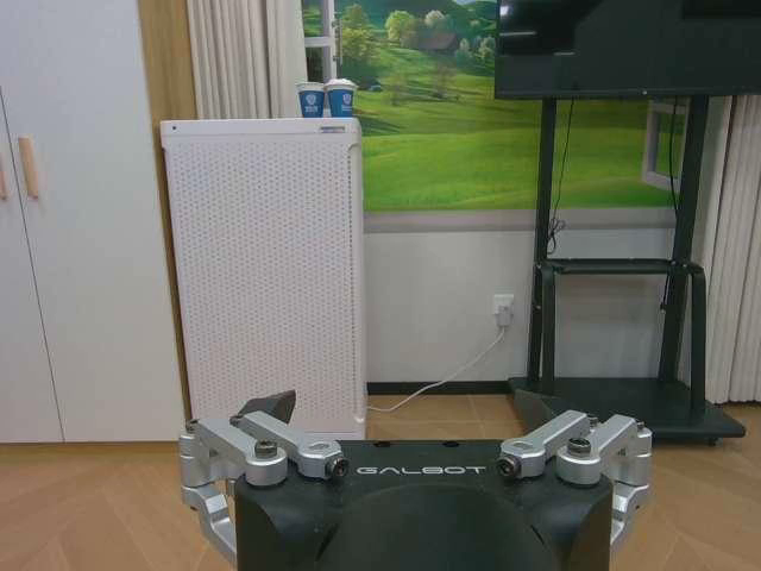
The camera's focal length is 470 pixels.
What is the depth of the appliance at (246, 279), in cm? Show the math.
Actual size ≈ 55.5 cm
Endpoints: (177, 281), (361, 277)
Size in the image = √((361 − 177)² + (281 − 277)²) = 184 px
Distance from the camera = focal length × actual size ÷ size in the image = 470 × 55.5 ÷ 184 = 141.8 cm
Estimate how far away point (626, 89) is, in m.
1.50
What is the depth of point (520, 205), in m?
1.83
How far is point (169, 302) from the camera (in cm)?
141.4
